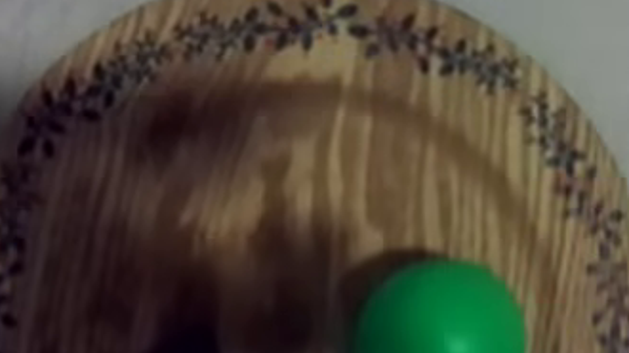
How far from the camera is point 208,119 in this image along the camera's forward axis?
0.324 metres

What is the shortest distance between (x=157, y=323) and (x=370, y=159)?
0.120 meters

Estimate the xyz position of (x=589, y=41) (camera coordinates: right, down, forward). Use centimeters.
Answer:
(13.7, -6.7, 34.7)

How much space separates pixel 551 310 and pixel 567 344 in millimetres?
18

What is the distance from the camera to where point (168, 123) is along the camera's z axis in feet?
1.055

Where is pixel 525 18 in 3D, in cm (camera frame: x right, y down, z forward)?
(10.3, -7.7, 34.6)

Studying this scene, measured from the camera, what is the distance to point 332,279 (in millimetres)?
323

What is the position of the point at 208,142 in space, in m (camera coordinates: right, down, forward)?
(-0.047, -0.015, 0.324)

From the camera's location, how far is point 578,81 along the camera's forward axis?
1.130 ft

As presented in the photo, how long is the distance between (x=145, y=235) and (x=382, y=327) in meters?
0.111

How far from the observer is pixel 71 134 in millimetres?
315

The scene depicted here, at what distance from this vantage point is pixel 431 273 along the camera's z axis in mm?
290

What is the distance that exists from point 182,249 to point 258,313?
0.043 m

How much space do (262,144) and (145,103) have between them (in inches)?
2.16

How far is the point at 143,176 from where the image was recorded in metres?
0.321

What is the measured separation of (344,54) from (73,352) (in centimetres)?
18.2

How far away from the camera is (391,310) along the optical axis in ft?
0.933

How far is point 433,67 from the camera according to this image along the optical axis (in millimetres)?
330
